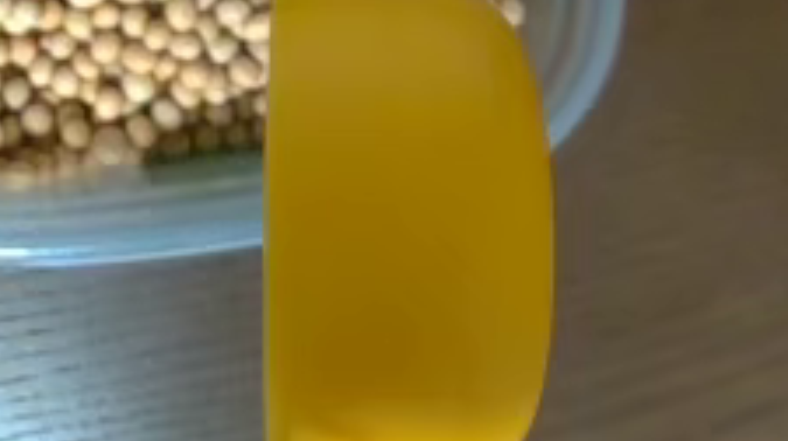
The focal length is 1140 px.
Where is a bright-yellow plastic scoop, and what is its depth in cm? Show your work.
Position in the image: (408, 159)
Edge pixels: (267, 248), (551, 248)
Size in pixels = 551 - 267 = 284 px
Physical size ≈ 2.8 cm
Depth = focal length · physical size / size in pixels = 1140 · 2.8 / 284 = 11.2 cm
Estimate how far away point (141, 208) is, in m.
0.220
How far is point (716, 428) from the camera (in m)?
0.328
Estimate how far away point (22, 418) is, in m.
0.296
